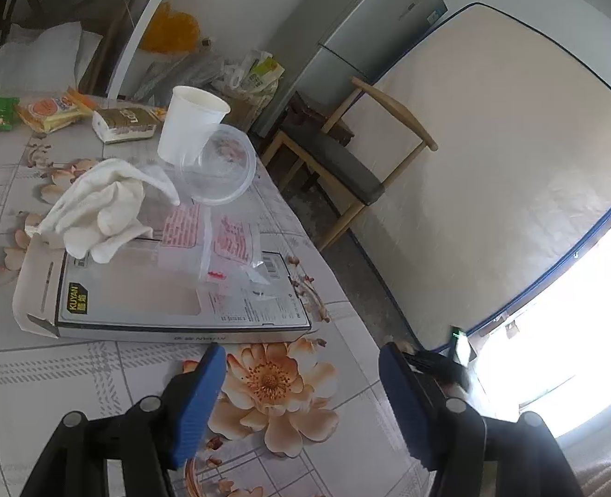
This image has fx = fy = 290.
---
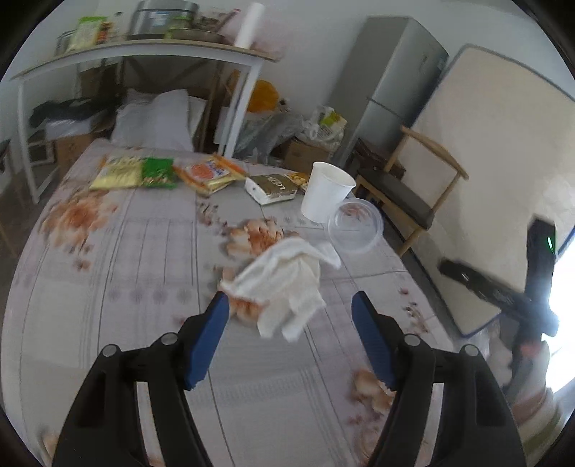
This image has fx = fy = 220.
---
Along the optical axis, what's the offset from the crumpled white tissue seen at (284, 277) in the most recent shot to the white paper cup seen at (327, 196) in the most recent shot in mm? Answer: It's 114 mm farther away.
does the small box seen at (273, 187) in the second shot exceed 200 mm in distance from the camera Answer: Yes
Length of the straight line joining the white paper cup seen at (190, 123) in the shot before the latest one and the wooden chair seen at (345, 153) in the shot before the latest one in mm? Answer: My estimate is 915 mm.
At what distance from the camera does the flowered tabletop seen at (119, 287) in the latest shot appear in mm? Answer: Roughly 167 mm from the viewpoint.
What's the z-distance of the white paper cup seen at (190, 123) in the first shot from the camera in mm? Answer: It's 276 mm away.
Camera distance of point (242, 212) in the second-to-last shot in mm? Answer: Approximately 319 mm.
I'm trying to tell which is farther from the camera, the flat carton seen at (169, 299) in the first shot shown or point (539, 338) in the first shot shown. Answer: It would be point (539, 338) in the first shot shown.
